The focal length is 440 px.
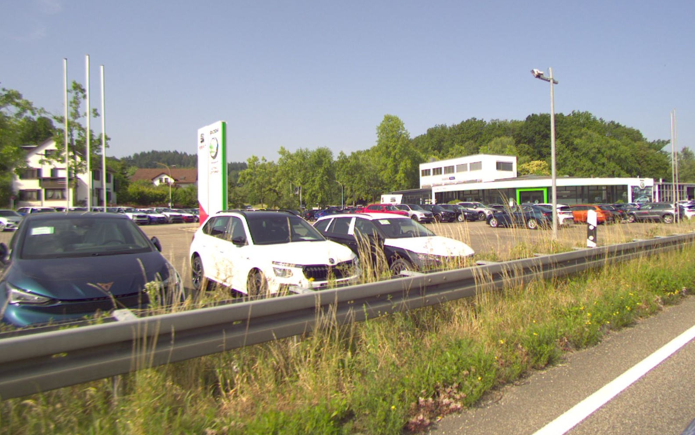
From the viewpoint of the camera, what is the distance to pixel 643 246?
25.5 ft

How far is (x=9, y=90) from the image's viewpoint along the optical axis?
107 ft

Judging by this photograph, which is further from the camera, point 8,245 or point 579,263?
point 579,263

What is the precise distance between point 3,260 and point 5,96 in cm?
3596

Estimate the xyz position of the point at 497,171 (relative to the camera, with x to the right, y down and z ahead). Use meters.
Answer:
(27.27, -8.11, 78.24)

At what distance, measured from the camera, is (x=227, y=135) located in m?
24.7

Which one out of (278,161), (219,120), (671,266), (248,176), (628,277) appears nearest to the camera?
(628,277)

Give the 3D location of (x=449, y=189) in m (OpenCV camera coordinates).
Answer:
(16.26, -4.35, 68.71)

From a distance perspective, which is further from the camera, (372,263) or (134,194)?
(134,194)

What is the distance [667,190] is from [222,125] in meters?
82.4

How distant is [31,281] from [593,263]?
6.81 meters

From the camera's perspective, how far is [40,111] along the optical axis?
127 ft

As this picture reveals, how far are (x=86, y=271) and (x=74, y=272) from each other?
15 cm

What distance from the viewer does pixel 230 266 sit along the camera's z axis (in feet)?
25.0

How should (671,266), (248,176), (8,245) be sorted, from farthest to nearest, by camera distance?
(248,176) > (671,266) > (8,245)

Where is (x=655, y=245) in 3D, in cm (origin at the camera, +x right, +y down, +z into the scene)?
(541, 46, 754)

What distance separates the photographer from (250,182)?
65.3 metres

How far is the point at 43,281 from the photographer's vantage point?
435 cm

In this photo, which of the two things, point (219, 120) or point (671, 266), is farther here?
point (219, 120)

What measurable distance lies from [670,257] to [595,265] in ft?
7.65

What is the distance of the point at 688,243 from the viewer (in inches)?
342

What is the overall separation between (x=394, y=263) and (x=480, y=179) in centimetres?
7286

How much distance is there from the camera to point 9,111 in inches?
1307
